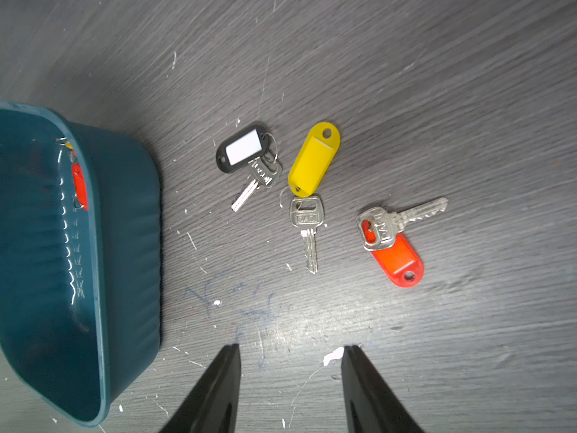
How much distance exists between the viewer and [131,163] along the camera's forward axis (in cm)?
19.0

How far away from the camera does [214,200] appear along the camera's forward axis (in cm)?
20.7

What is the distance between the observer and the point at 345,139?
0.156 metres

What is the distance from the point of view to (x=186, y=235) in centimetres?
22.6

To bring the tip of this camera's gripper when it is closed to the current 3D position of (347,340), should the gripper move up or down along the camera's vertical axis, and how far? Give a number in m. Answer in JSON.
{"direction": "down", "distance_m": 0.035}

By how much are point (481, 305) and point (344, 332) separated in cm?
9.0

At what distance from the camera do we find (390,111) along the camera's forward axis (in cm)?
14.3

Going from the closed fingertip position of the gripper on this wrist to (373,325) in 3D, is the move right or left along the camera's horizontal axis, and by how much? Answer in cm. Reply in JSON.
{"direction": "right", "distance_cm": 5.6}

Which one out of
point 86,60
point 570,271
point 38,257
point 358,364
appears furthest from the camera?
point 38,257

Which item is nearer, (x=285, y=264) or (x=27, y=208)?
(x=285, y=264)

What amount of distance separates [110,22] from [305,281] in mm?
266

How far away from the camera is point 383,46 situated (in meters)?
0.139

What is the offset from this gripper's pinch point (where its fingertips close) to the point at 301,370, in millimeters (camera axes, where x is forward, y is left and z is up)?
(105, -7, -68)

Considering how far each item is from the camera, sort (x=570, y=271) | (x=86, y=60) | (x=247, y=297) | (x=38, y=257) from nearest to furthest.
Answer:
(x=570, y=271), (x=247, y=297), (x=86, y=60), (x=38, y=257)

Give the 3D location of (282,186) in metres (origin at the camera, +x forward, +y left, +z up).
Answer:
(0.180, 0.004, 0.020)

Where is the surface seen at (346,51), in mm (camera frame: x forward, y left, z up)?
(147, -36, 94)

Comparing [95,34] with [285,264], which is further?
[95,34]

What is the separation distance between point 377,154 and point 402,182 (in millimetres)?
23

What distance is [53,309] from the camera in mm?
283

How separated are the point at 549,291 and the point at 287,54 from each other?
0.202 metres

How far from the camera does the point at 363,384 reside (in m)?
0.074

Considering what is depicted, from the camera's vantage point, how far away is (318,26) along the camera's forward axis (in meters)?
0.151

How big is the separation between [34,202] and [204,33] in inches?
9.30

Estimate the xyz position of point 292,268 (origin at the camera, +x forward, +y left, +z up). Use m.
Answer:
(0.187, -0.004, -0.037)

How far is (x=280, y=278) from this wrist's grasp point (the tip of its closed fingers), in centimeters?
9.9

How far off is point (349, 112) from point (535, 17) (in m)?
0.094
